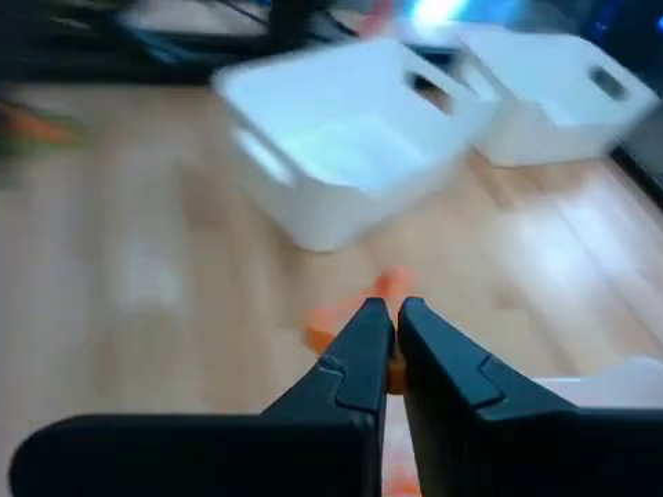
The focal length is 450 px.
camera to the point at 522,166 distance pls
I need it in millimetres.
472 millimeters.

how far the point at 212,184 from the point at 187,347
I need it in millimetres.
145 millimeters.

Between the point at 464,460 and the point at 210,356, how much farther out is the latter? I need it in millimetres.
218 millimeters.

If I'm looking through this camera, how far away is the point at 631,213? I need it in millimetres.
458 millimeters.

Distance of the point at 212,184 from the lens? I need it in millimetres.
372 millimeters.

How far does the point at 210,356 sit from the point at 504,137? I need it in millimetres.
344 millimeters.

